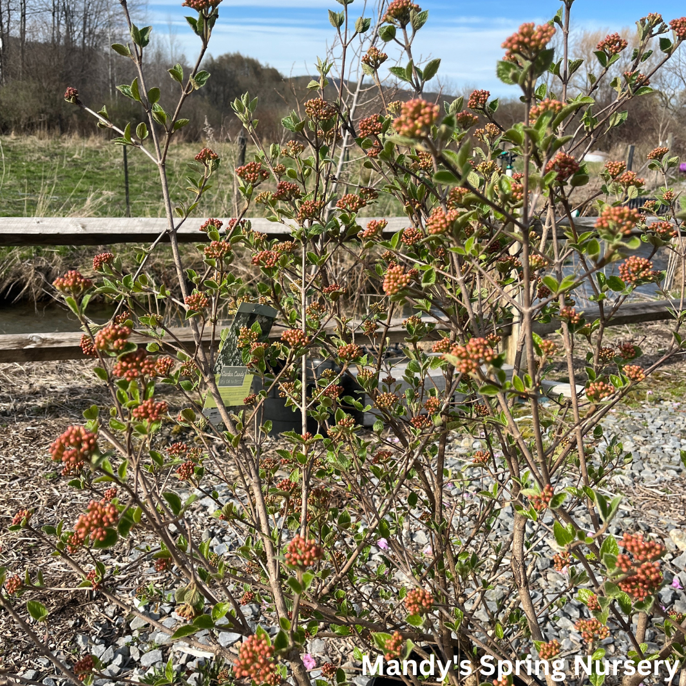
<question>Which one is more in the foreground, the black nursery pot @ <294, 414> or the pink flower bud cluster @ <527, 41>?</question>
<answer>the pink flower bud cluster</answer>
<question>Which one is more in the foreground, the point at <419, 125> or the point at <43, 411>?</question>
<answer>the point at <419, 125></answer>
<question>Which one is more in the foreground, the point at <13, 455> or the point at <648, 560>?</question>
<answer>the point at <648, 560></answer>
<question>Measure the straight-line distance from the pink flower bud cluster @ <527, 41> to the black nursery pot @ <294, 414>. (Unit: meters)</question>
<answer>~1.39 metres</answer>
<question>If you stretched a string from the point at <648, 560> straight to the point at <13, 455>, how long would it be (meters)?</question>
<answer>~1.49 metres</answer>
